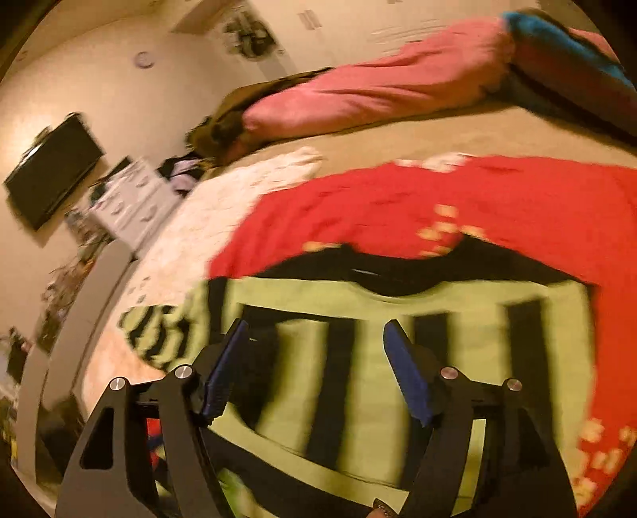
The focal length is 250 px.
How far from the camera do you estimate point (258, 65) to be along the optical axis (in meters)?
2.268

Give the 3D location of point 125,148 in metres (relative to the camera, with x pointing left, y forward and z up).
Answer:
(1.510, 1.327, 0.902)

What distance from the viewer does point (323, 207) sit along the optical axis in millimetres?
365

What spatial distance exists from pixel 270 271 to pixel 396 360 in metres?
0.254

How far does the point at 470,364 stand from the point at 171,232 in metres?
0.860

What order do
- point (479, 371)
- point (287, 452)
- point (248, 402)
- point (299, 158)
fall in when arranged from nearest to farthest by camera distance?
point (479, 371)
point (287, 452)
point (248, 402)
point (299, 158)

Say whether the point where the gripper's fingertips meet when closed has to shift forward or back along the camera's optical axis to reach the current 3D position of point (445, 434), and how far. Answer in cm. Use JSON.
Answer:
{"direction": "back", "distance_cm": 8.2}

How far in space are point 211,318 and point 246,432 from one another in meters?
0.167

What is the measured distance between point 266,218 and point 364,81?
466 mm

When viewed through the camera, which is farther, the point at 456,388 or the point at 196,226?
the point at 196,226

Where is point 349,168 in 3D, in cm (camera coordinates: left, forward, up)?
(-6.5, 45.9, 18.6)

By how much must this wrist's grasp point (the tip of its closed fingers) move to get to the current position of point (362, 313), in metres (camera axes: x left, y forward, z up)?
(-0.044, 0.103, -0.014)

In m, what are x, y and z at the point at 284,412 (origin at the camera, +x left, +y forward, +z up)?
(0.030, 0.196, -0.141)

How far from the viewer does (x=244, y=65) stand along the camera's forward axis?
2.278m

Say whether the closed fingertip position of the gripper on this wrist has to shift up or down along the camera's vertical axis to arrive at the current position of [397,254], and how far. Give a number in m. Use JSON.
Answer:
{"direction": "up", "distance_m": 0.045}

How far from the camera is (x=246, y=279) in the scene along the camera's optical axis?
1.103 feet

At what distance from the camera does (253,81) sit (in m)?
2.462

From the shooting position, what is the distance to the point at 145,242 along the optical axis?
4.260 feet

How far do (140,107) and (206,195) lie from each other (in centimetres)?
171.3

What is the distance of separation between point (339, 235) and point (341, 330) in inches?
5.20

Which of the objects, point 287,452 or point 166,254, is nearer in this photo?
point 287,452

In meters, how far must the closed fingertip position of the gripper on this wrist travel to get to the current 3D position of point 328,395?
0.104

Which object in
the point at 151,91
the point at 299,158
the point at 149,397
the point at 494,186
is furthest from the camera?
the point at 151,91

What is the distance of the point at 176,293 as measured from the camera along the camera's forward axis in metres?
0.452

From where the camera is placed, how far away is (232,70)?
2342mm

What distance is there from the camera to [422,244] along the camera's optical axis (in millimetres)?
251

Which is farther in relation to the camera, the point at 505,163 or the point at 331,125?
the point at 331,125
